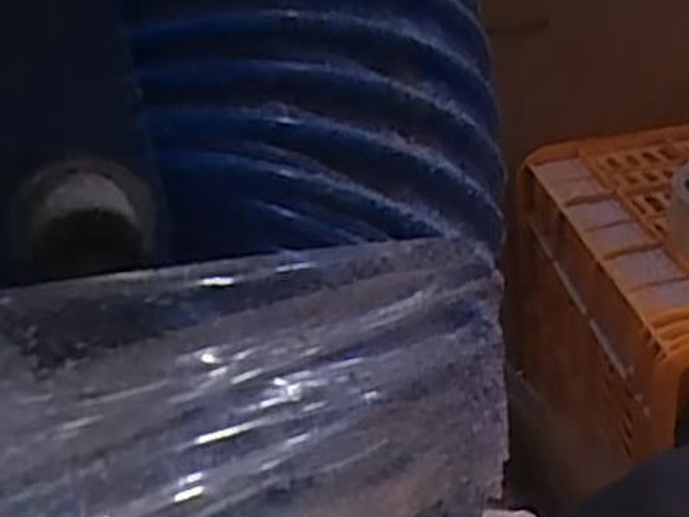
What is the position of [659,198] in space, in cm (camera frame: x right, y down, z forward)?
(30.8, -5.9, 87.5)

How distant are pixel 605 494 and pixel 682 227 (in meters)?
0.308

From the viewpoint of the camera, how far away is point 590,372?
2.941 ft

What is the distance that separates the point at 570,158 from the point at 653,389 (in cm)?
39.5

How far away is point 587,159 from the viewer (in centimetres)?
98.8

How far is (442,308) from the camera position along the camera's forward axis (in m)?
0.170

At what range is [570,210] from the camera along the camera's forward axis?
88.3 centimetres

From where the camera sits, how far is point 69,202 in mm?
128

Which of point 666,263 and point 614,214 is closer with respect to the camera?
point 666,263

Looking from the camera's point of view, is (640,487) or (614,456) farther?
(614,456)

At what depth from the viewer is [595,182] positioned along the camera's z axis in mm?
925

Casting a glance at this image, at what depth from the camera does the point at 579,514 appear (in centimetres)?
51.0

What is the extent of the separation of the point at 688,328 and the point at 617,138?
365 millimetres

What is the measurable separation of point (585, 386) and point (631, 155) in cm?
27.2

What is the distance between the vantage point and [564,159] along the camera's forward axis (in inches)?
38.63

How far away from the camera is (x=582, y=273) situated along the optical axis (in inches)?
32.07

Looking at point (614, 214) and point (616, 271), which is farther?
point (614, 214)

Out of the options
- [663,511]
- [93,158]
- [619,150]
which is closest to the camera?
[93,158]

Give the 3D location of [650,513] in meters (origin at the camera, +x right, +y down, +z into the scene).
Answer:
(0.169, 0.141, 0.496)

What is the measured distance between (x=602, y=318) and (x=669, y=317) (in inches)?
4.61

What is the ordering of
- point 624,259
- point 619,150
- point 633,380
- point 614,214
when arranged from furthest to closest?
point 619,150 → point 614,214 → point 624,259 → point 633,380

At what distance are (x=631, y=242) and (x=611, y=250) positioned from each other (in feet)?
0.069

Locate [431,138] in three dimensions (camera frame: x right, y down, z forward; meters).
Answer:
(0.018, -0.024, 0.182)
